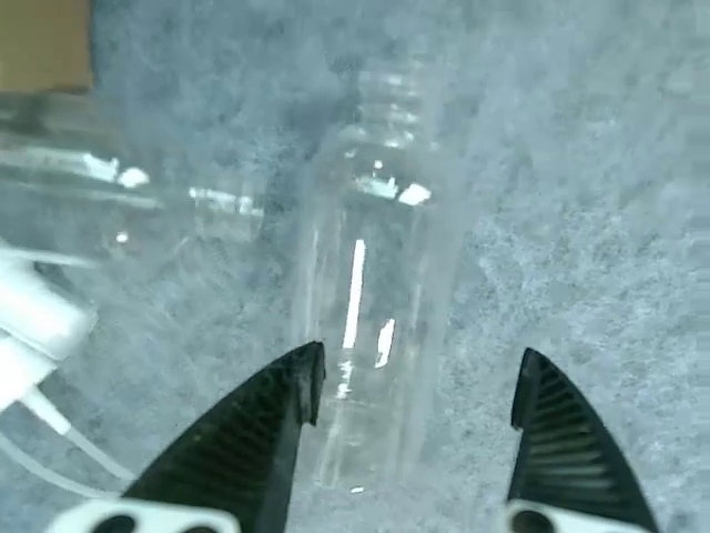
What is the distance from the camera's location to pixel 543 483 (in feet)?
0.271

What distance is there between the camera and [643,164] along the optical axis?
142mm

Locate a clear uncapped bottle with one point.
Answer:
(372,289)

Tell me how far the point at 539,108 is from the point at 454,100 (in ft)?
0.077

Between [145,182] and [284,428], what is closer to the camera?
[284,428]

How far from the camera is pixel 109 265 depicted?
0.152m

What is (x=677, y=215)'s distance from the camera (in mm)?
147

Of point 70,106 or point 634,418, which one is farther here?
point 634,418

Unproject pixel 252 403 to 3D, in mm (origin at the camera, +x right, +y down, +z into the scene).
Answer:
(-23, 28, 102)

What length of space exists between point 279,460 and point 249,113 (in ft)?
0.298

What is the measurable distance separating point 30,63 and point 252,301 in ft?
0.269

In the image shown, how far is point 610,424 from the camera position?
0.569ft

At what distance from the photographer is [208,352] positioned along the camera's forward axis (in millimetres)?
163

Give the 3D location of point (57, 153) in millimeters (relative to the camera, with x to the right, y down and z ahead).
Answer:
(-87, -32, 140)

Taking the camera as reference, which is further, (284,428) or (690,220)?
(690,220)

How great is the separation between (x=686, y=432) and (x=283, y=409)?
149 millimetres

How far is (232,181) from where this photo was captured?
143mm

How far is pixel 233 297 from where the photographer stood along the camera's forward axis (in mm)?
156
